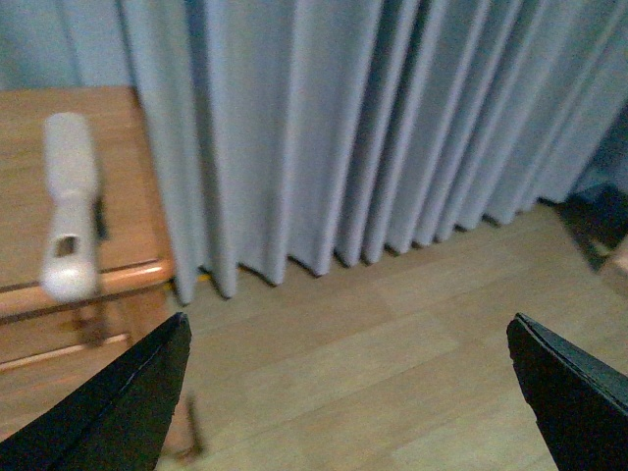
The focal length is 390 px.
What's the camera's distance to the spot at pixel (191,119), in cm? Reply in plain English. As far as I can tell, the spot at pixel (191,119) is 69.4 centimeters from the camera.
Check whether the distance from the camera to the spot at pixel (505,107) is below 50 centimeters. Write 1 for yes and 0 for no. 0
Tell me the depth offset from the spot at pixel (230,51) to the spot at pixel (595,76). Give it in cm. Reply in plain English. The range offset of the spot at pixel (595,76) beyond the spot at pixel (230,51) is 40.9 centimeters.
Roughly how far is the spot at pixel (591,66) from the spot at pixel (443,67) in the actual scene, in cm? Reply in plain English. A straight line from the spot at pixel (591,66) to the spot at pixel (443,67) would be 43.4 centimeters long.
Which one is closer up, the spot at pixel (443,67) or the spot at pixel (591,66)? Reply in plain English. Between the spot at pixel (443,67) and the spot at pixel (591,66), the one more in the foreground is the spot at pixel (443,67).
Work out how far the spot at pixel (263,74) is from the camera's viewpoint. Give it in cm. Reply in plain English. The distance from the camera to the spot at pixel (263,74) is 68.4 centimeters.
